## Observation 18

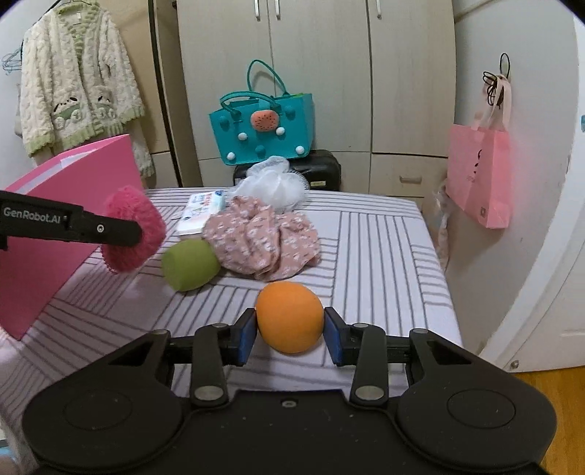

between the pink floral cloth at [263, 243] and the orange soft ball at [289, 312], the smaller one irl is the orange soft ball.
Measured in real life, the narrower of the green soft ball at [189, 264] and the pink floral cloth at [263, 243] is the green soft ball.
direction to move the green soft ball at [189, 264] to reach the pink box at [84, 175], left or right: left
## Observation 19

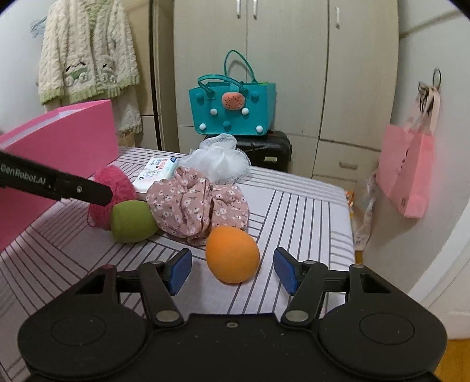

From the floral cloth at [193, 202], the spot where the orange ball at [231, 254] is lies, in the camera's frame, 3.2 centimetres right, 3.3 centimetres down and 4.3 centimetres back.
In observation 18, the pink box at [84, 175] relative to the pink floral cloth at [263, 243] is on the left.
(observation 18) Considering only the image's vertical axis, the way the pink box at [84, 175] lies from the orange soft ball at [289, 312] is up.
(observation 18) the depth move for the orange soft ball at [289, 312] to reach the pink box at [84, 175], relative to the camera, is farther
